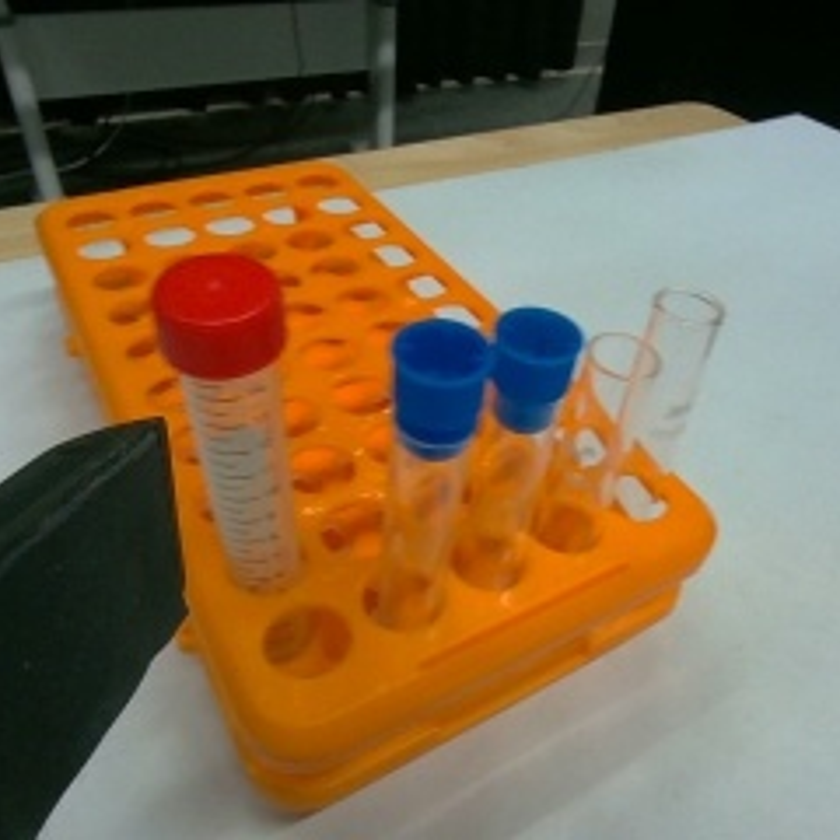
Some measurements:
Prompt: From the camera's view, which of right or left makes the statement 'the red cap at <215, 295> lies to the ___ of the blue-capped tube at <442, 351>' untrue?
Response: Right

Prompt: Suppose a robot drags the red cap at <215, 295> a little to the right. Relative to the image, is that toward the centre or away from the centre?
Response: Toward the centre

